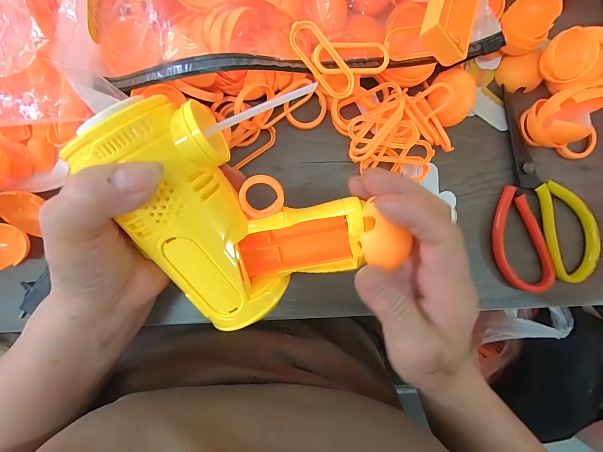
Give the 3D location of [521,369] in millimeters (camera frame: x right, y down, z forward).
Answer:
(346, 225, 467)

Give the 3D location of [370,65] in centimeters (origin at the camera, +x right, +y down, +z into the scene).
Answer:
(4.9, -11.4, 21.2)

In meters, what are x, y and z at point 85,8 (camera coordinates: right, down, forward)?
(-0.139, -0.140, 0.192)

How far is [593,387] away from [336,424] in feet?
1.690

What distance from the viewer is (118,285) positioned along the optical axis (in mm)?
157

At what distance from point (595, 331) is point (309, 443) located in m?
0.502

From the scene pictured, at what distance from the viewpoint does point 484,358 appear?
1.639ft

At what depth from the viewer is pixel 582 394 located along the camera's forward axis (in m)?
0.444

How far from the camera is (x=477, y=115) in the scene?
26.1 centimetres

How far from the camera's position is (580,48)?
236 millimetres

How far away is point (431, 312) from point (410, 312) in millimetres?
11

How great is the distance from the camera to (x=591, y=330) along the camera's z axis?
0.429 m

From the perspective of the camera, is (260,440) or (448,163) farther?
(448,163)

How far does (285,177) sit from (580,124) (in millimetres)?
232

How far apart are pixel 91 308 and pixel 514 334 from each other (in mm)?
472

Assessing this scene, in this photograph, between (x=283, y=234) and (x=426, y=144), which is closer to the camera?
(x=283, y=234)

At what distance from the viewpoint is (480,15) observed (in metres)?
0.216

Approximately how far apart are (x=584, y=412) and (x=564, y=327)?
0.156 m

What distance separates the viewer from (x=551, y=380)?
0.449 m

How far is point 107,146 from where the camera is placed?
123 mm

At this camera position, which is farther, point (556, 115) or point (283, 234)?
point (556, 115)

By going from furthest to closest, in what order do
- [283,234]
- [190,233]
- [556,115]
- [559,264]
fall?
[559,264] → [556,115] → [283,234] → [190,233]

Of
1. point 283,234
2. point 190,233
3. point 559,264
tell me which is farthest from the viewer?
point 559,264
